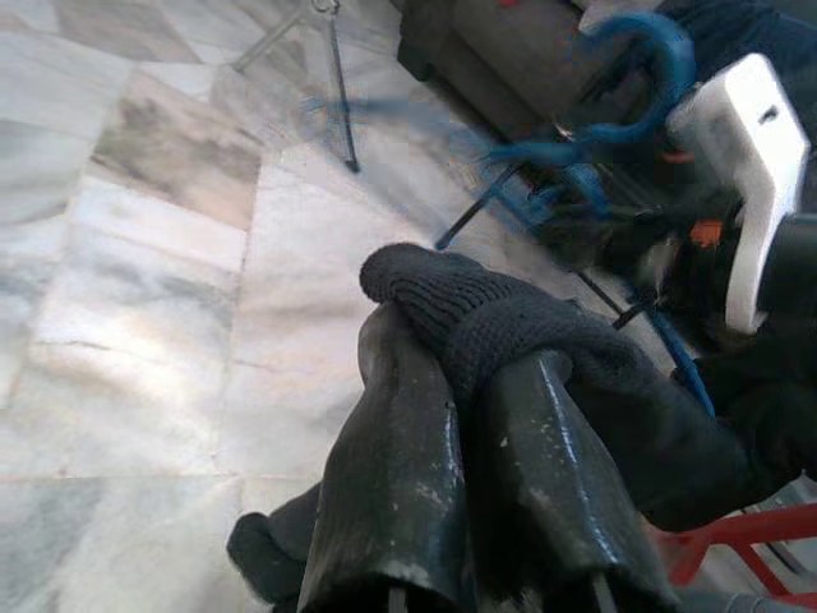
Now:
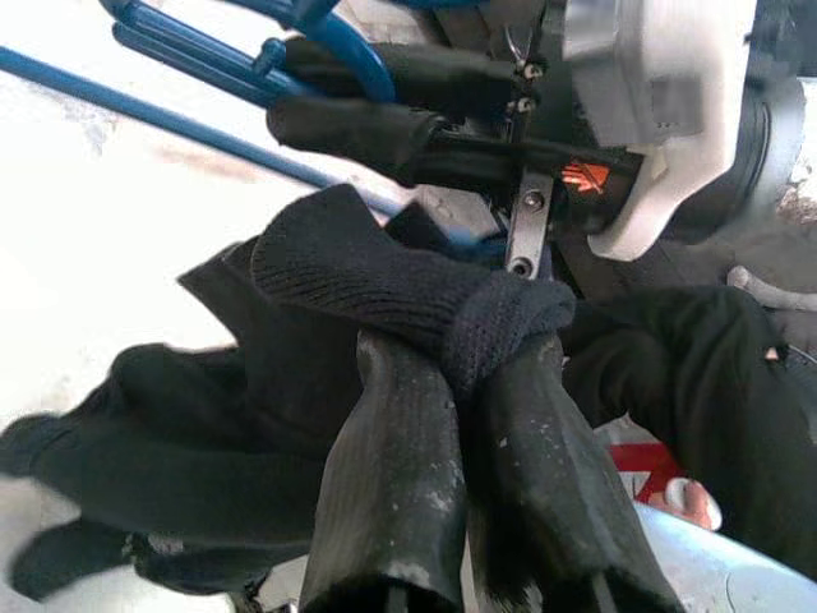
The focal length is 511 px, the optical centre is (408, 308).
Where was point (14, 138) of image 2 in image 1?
[175, 330]
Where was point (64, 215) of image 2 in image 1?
[219, 385]
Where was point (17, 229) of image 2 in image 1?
[186, 406]
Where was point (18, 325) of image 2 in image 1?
[198, 491]
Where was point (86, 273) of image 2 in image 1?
[243, 432]
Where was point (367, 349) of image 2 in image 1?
on the gripper
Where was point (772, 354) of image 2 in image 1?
out of view
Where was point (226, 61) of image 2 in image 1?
moved
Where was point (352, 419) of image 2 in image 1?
on the gripper
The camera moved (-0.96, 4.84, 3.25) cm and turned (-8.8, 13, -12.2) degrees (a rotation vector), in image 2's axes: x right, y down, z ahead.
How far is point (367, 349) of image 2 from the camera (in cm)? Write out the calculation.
Same point in image 1: it moves with the camera, so can't triangulate
Depth ≈ 8.0 cm
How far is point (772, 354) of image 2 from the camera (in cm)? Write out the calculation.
Same point in image 1: out of view, so can't triangulate
Depth ≈ 77.8 cm
